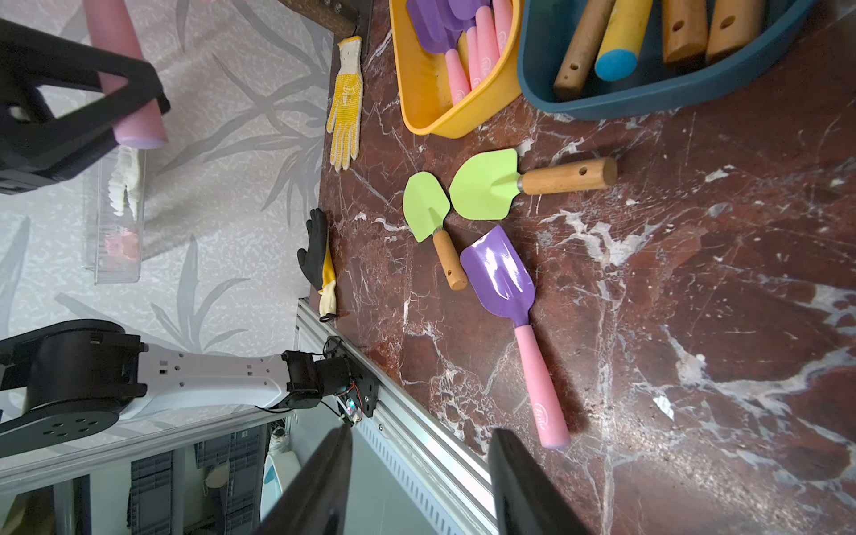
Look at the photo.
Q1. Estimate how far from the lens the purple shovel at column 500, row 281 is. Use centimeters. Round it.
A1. approx. 33 cm

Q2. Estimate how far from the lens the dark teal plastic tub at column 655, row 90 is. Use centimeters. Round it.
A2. approx. 18 cm

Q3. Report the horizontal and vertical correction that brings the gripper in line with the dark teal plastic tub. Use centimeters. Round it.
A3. right: 14 cm, up: 10 cm

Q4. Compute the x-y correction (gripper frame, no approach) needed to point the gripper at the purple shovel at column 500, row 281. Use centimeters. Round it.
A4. right: 9 cm, down: 7 cm

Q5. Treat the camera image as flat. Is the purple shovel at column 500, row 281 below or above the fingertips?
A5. above

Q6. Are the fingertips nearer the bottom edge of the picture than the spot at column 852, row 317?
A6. yes

